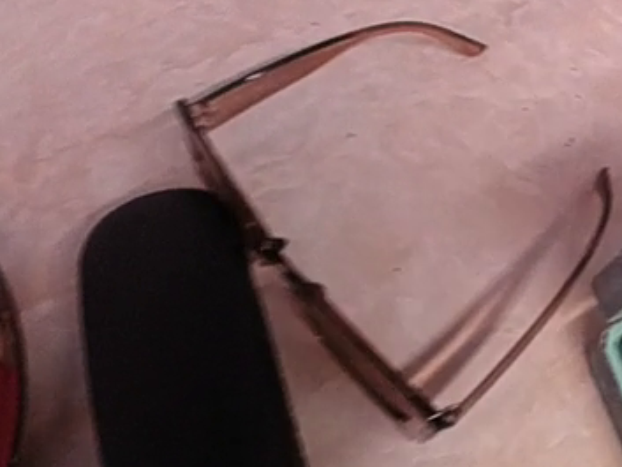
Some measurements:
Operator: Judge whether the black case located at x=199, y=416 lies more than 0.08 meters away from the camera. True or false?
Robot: true
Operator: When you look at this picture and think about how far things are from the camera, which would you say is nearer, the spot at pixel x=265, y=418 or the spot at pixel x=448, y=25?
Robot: the spot at pixel x=265, y=418
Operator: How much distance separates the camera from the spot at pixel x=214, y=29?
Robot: 0.290 meters
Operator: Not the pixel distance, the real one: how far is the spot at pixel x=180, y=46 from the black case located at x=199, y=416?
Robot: 0.181 meters
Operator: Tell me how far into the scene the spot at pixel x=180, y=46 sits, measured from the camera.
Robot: 0.284 meters
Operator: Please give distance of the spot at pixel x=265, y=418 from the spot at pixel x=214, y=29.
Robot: 0.193 meters
